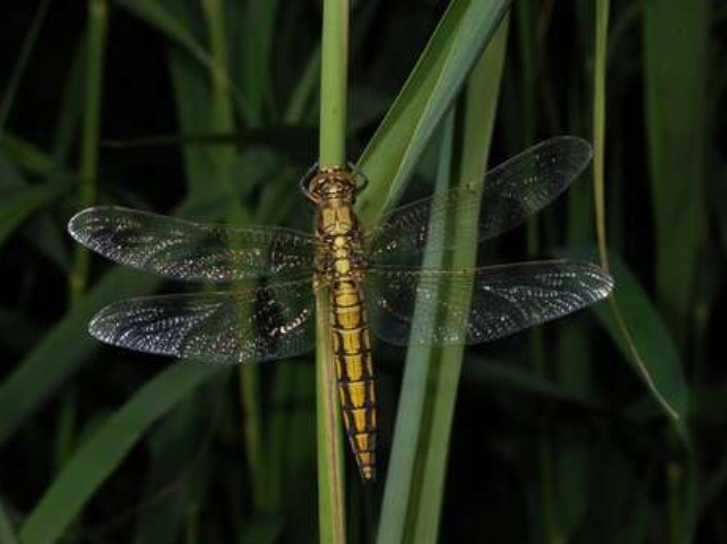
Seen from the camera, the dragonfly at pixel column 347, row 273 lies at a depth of 26.1 centimeters.
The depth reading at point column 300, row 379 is 32.8 centimeters.
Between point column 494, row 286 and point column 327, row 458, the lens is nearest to point column 327, row 458.
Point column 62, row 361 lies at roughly 30.5 centimeters from the camera.
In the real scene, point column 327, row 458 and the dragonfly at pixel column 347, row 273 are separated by 6.0 centimeters, point to point.
